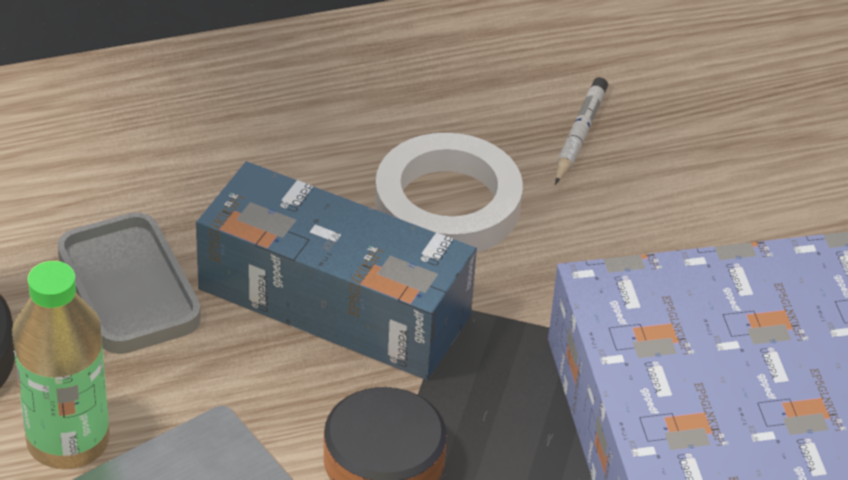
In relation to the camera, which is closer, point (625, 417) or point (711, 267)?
point (625, 417)

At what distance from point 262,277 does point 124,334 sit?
11.0 cm

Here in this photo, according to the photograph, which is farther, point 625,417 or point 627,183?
point 627,183

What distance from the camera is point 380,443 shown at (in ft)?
5.130

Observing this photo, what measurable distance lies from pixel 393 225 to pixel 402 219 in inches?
2.99

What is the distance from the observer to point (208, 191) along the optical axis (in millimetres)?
1784

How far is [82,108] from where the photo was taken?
6.057ft

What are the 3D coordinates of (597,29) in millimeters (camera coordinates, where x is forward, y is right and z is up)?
(1946, 148, 180)

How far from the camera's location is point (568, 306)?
160.9 cm

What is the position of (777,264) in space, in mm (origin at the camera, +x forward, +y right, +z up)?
(1638, 254, -18)

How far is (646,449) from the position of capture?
151.0 centimetres

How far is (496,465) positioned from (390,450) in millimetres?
85

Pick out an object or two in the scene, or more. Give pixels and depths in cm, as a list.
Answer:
- can (384,437): 156.7 cm
- marker (581,127): 183.7 cm

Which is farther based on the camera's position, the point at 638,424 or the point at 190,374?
the point at 190,374

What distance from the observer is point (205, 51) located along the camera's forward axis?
1.903 m

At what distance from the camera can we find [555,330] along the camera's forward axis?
1.658 meters

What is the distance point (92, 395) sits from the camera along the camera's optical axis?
5.063 ft

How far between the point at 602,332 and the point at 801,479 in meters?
0.177
